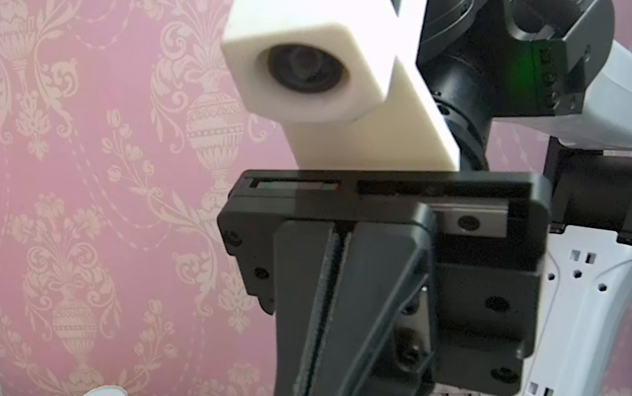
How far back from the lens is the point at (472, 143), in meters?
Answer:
Approx. 0.228 m.
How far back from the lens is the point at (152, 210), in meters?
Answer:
Approx. 0.730 m.
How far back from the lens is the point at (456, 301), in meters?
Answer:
Approx. 0.188 m.
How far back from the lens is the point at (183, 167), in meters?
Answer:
Approx. 0.714 m.
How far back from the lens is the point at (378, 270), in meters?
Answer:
Approx. 0.154 m.
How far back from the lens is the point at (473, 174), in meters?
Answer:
Approx. 0.177 m.
